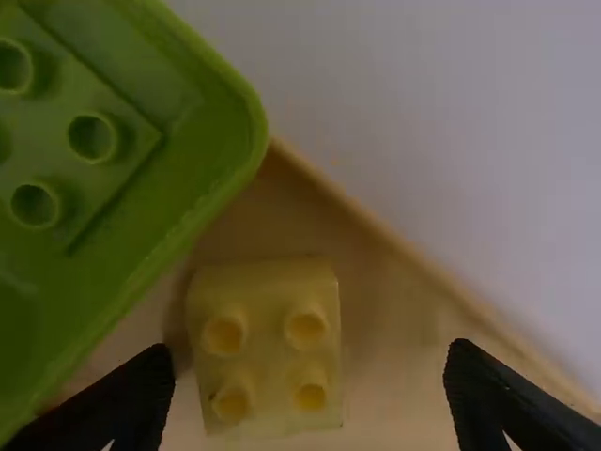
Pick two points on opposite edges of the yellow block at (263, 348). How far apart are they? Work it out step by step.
Actual span ≈ 3.3 cm
Edge pixels: (192, 355), (340, 341)
Apparent span = √((340 − 192)² + (355 − 341)²) = 149 px
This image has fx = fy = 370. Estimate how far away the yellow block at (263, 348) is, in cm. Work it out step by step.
Distance = focal length × actual span ÷ apparent span = 370 × 3.3 ÷ 149 = 8.2 cm
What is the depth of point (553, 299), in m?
0.108
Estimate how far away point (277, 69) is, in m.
0.088
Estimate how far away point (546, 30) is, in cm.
9.0
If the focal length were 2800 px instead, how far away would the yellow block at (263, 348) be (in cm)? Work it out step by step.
Distance = focal length × actual span ÷ apparent span = 2800 × 3.3 ÷ 149 = 62.0 cm
